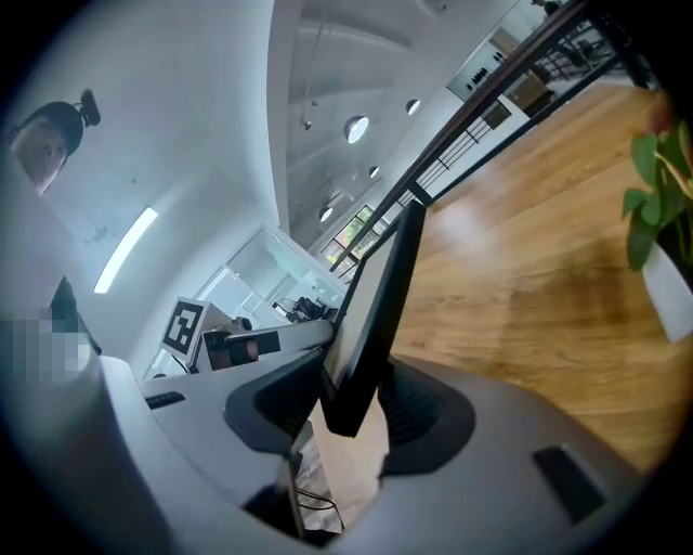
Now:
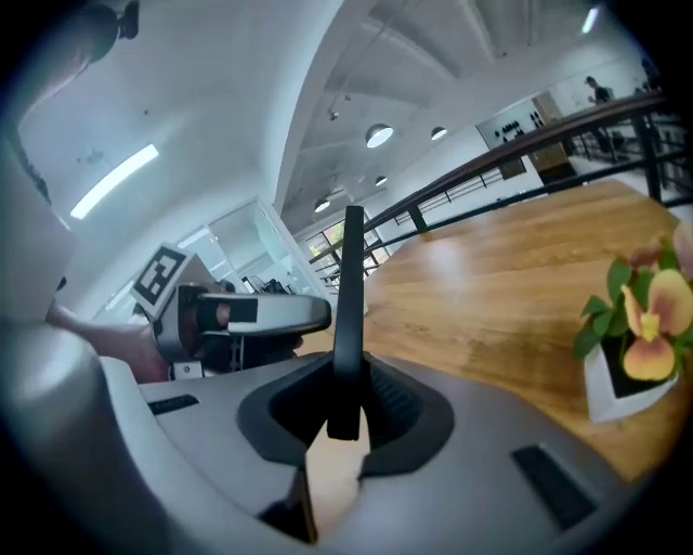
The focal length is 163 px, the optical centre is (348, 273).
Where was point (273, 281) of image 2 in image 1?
[302, 299]
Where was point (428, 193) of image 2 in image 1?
[421, 165]
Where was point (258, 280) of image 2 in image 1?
[288, 301]
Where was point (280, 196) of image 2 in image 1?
[284, 217]
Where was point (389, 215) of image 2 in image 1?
[391, 199]
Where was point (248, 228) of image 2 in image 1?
[264, 256]
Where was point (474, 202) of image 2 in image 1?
[471, 159]
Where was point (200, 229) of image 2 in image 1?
[220, 270]
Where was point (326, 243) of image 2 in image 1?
[340, 248]
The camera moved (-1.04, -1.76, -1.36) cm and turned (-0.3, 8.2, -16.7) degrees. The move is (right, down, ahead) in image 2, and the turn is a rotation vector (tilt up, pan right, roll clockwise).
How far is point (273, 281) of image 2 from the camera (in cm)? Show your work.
In image 1: (302, 299)
Lens distortion: small
Corrected for the turn = (302, 299) rotated by (0.3, -8.2, 16.7) degrees = (270, 281)
Shift in x = 270 − 273 = -3 px, too small to triangulate
Depth ≈ 401.0 cm
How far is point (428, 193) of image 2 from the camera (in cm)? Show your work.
In image 1: (421, 165)
Lens distortion: too large to triangulate
Depth ≈ 80.4 cm
